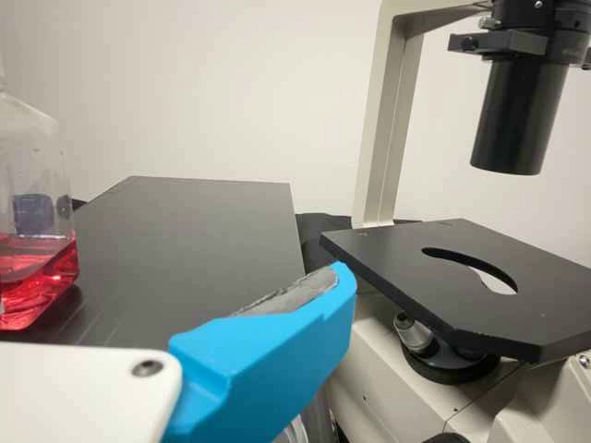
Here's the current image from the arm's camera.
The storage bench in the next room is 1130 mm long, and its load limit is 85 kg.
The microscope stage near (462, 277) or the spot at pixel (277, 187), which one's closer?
microscope stage near (462, 277)

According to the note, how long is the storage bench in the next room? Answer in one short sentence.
The storage bench is 1130 mm long.

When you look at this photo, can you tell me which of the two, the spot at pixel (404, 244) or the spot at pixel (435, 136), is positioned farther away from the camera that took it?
spot at pixel (435, 136)

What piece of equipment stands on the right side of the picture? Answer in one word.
Microscope

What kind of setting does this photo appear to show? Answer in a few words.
A laboratory workspace

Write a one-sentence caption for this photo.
A blue gripper finger is held in front of a microscope, with a clear container of red liquid off to the left.

